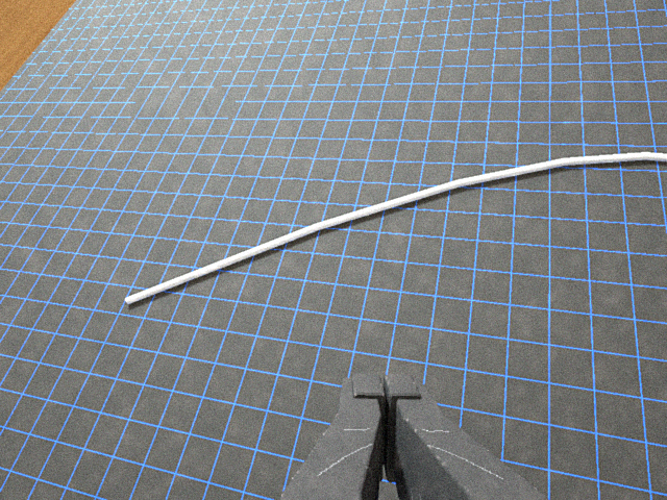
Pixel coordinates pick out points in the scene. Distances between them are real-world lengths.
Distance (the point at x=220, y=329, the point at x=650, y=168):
200 millimeters.
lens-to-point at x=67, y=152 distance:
291 millimeters.
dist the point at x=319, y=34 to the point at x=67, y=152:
178 millimeters.
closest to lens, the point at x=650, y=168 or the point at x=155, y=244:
The point at x=650, y=168.
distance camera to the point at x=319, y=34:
302 millimeters.
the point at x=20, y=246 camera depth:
255 millimeters.
